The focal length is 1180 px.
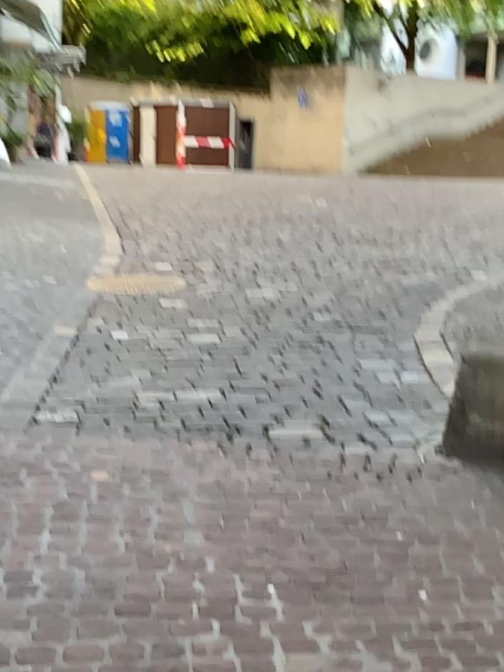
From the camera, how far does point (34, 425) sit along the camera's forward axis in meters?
4.88

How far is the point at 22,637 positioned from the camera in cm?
307

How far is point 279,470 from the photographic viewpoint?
448 cm

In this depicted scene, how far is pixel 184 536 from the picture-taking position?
3.79 m

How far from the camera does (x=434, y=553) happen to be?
3707 mm
